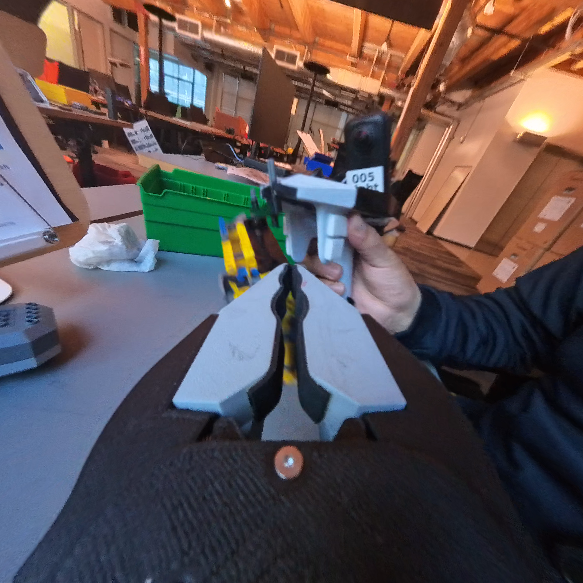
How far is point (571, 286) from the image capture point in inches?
11.88

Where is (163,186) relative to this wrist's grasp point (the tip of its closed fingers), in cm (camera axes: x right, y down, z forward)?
(-27.2, -20.9, 36.8)

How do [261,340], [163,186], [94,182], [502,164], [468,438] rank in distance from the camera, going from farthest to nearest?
[502,164] > [94,182] > [163,186] > [261,340] > [468,438]

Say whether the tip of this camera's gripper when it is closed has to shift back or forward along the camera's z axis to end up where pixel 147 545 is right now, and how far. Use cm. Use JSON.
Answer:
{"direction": "back", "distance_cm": 11.2}

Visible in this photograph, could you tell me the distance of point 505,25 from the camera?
3776mm

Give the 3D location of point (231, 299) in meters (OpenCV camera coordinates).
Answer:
(-0.034, 0.004, 0.138)

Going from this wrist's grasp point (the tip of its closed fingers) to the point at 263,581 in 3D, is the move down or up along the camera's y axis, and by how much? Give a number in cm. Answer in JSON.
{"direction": "down", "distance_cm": 5.9}

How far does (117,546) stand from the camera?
0.131 feet

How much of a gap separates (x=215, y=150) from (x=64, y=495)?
1.077 metres

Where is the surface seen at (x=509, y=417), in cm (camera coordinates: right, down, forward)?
(24.1, 14.0, 27.1)

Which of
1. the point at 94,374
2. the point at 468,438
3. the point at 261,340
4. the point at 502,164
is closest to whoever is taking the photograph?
the point at 468,438

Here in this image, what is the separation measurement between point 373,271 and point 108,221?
482 mm

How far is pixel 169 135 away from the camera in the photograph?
3.039 m

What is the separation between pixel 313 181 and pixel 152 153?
2.539 ft

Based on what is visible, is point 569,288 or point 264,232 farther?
point 569,288

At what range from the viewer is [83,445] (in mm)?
159

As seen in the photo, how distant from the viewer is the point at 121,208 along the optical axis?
0.518 metres

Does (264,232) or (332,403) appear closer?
(332,403)

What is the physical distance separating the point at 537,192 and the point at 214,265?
20.213 feet

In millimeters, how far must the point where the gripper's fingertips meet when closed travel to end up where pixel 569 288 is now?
377

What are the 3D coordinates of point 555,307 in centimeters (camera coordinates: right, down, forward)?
(33.8, 2.1, 31.4)

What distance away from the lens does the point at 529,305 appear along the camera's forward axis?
0.341 meters

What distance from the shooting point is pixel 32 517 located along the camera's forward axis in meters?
0.128

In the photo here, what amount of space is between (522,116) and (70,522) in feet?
19.990

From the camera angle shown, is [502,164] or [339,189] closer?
[339,189]

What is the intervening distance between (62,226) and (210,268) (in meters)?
0.187

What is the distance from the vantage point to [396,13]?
279.9 cm
